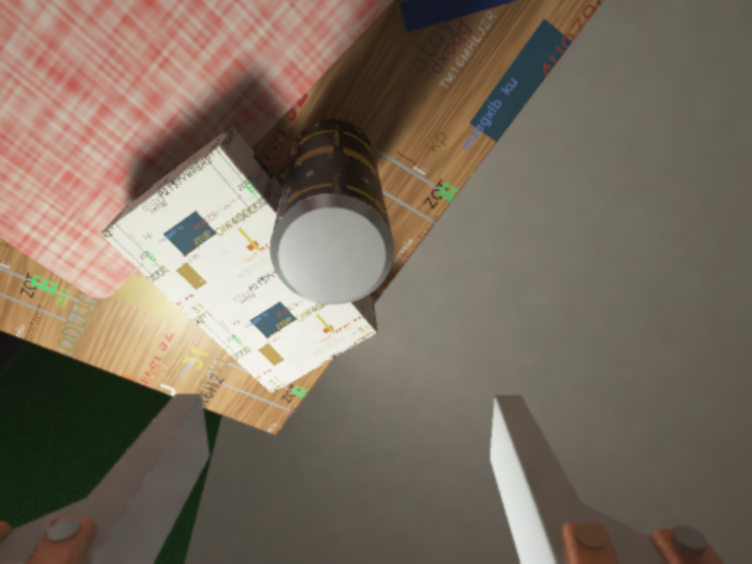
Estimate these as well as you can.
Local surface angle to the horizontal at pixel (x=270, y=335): 0°
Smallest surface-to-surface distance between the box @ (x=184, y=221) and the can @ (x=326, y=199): 1 cm
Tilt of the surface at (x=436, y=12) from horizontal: 0°
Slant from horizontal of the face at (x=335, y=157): 90°
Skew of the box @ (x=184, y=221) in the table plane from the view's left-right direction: 57°
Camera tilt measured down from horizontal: 59°
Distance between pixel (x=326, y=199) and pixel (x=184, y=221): 13 cm
